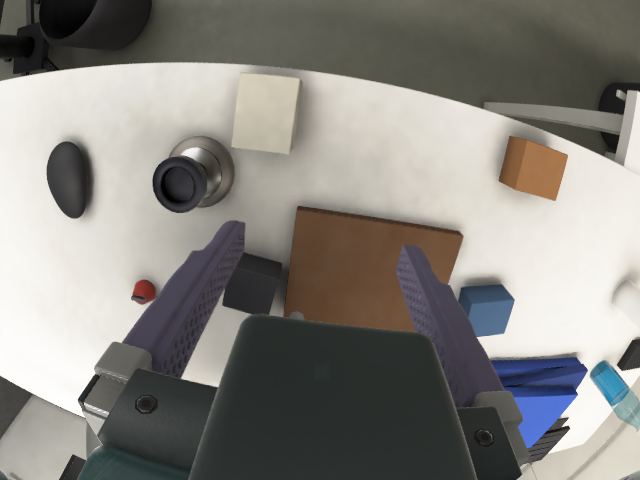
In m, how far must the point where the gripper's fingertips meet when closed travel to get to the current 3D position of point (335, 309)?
0.335

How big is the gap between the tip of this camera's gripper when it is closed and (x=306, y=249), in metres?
0.281

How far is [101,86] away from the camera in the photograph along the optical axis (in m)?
0.373

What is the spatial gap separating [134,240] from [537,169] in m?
0.605

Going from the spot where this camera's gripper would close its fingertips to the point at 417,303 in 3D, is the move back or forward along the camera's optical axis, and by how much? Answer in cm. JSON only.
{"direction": "back", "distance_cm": 3.9}

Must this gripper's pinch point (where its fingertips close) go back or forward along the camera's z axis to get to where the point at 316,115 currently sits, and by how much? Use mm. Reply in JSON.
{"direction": "forward", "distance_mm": 229}

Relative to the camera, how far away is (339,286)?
0.471m

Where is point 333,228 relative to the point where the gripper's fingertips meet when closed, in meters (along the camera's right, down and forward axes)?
(0.017, -0.019, 0.268)

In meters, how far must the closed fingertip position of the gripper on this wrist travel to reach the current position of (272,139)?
0.234

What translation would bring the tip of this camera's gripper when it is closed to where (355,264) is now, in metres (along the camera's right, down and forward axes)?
(0.048, 0.030, 0.288)

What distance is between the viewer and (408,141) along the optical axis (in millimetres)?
408

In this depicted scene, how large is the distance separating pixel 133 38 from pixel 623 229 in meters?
1.589

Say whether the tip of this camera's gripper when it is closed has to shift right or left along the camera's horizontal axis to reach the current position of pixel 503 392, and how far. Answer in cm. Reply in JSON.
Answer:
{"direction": "right", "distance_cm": 5.0}

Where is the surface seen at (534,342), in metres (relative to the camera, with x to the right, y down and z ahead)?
(0.437, 0.209, 0.548)

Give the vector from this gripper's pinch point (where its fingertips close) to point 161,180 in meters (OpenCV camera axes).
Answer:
(-0.188, -0.074, 0.183)

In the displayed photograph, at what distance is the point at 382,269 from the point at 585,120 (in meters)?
0.615

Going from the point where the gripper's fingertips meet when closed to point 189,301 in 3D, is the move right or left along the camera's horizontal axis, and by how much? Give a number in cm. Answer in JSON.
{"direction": "left", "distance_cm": 4.3}

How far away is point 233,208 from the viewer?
448 mm

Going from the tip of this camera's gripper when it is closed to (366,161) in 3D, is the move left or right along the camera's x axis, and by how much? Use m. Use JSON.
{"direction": "right", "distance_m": 0.060}

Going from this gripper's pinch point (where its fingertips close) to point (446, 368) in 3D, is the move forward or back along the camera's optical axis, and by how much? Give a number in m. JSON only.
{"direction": "back", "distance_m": 0.078}
